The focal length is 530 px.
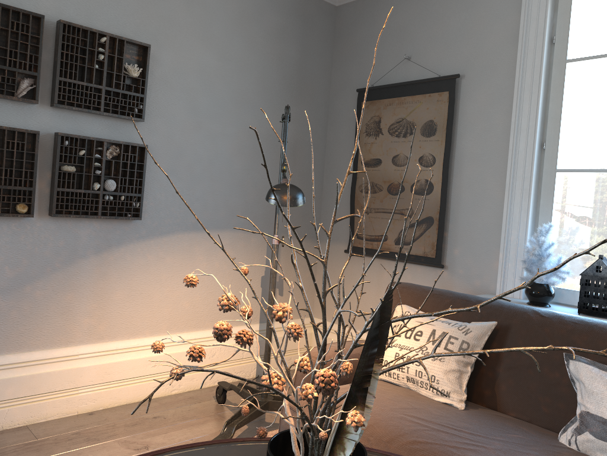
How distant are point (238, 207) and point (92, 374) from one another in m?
1.30

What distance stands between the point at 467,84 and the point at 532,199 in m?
0.78

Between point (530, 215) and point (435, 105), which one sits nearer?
point (530, 215)

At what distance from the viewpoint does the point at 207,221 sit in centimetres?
325

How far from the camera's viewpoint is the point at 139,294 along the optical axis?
299 cm

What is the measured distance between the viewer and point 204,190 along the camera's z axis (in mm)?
3222

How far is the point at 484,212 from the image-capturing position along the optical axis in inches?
116

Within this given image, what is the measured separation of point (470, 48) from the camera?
3.04m

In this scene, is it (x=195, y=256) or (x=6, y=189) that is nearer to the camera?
(x=6, y=189)

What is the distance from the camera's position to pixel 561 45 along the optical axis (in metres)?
2.71

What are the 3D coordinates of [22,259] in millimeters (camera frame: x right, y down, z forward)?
(-1370, 171, 2566)

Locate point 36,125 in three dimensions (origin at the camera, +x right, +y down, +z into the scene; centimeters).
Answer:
(-130, -48, 256)

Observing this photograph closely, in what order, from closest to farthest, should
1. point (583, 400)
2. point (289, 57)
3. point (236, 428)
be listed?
point (583, 400), point (236, 428), point (289, 57)

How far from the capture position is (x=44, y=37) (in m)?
2.55

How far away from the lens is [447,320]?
2328 millimetres

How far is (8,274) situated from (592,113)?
2.95m

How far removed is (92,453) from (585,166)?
2704 millimetres

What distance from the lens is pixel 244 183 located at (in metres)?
3.42

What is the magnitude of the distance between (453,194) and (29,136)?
228 cm

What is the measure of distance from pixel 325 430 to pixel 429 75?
277cm

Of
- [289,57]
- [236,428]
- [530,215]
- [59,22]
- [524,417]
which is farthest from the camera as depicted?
[289,57]

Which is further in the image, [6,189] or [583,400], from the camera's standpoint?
[6,189]

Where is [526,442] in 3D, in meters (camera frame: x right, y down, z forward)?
(0.76, 0.74, 1.79)
